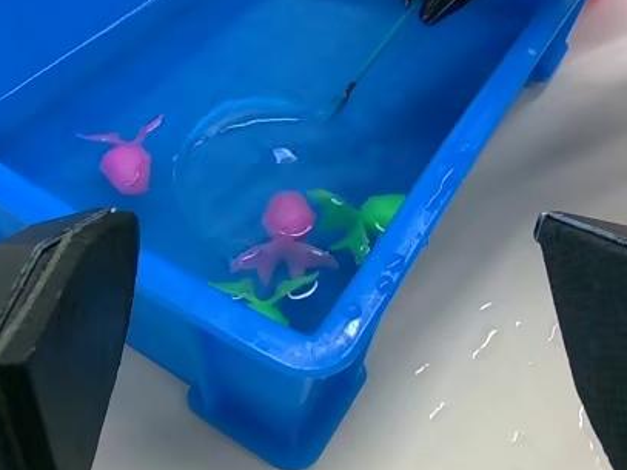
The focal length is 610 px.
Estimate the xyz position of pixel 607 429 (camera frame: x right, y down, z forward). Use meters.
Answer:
(0.039, 0.025, 0.078)

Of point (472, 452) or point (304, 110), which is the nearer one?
point (472, 452)

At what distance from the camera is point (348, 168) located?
254 millimetres

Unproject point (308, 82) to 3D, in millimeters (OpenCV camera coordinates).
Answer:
(-3, -71, 285)

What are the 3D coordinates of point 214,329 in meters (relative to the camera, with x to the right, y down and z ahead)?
(-0.022, 0.020, 0.131)

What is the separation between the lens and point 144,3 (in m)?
0.27

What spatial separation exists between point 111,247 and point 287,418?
4.26 inches

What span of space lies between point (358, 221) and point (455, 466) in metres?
0.09

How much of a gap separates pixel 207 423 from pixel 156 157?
4.44 inches

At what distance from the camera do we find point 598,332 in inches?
3.19

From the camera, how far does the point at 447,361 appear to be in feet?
0.74

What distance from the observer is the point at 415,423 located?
0.687 ft

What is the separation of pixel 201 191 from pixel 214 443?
0.10 m

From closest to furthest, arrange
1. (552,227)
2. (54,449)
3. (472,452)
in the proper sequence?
(54,449) < (552,227) < (472,452)

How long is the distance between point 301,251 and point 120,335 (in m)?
0.13

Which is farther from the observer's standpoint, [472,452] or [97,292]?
[472,452]

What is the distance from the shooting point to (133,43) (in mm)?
266

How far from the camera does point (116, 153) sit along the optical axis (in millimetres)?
236

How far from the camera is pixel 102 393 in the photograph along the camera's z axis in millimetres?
77

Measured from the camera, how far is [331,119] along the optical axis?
0.27 metres

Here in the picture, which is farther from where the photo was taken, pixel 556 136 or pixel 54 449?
pixel 556 136

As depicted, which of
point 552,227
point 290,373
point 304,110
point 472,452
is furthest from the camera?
point 304,110

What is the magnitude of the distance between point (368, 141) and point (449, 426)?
12.3cm
